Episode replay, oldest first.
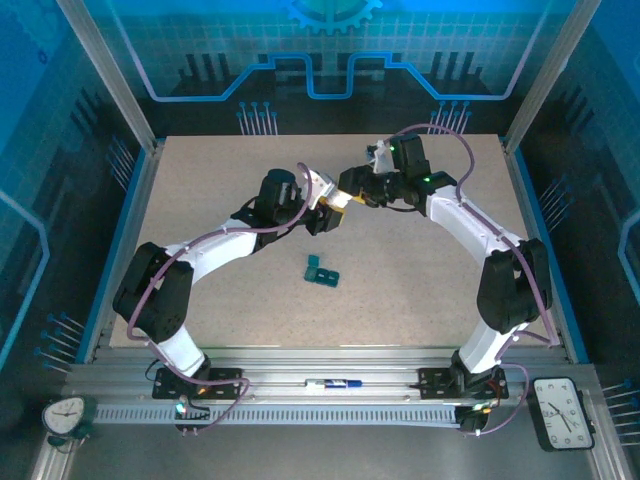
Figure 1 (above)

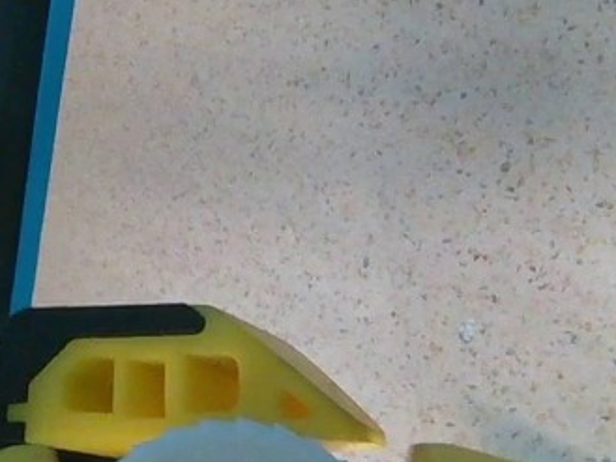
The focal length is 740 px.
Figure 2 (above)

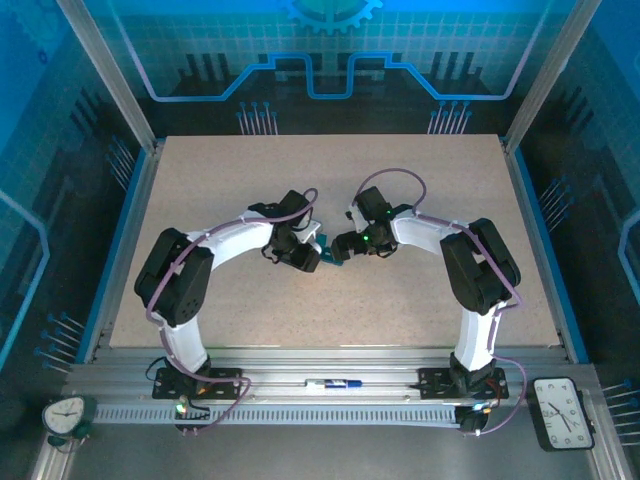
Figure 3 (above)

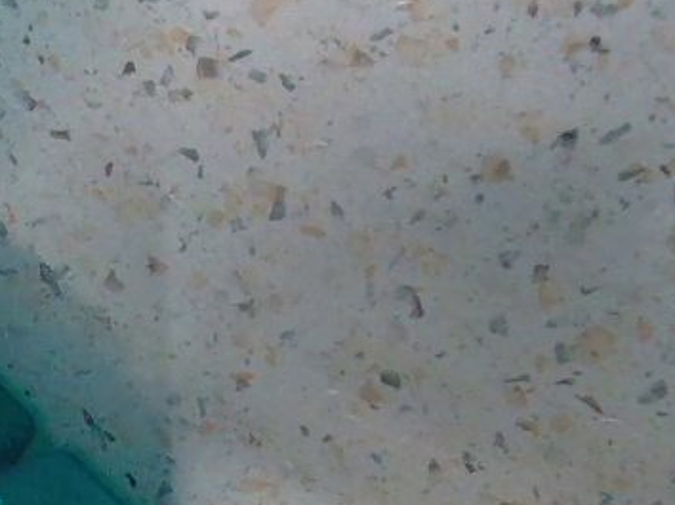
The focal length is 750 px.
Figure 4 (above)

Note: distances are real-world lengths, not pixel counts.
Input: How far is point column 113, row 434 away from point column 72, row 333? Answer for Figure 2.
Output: About 2 centimeters, straight-line.
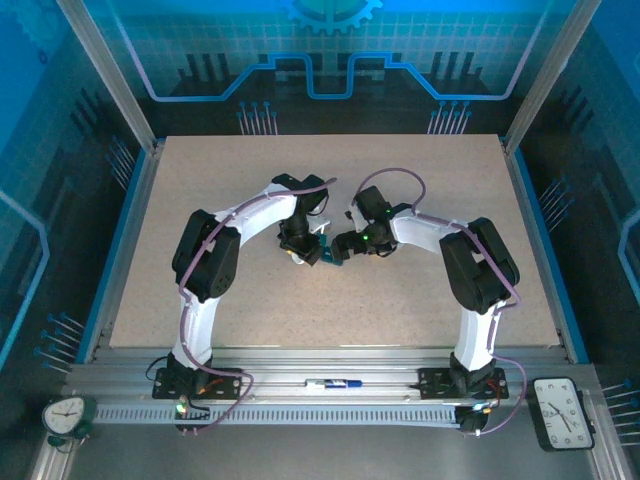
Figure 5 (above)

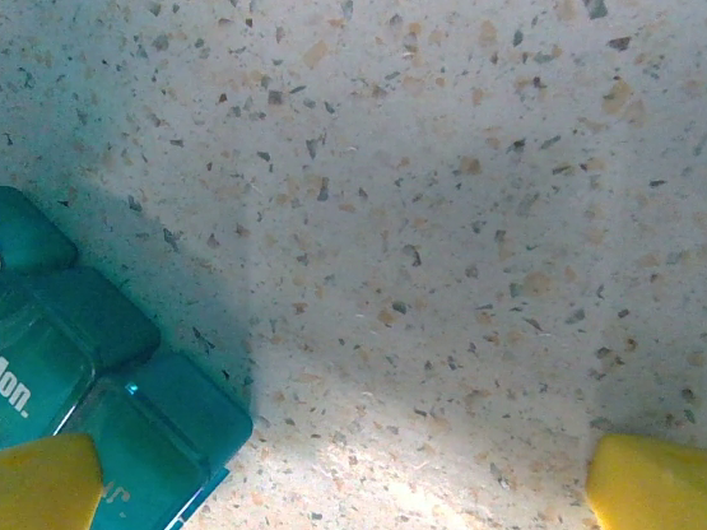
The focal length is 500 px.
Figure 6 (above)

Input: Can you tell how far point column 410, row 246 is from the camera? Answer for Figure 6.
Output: About 10 centimeters from the camera.
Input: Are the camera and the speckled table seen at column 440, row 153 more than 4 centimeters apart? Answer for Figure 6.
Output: Yes
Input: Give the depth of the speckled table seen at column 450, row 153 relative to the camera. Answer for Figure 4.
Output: 10 centimeters, roughly.
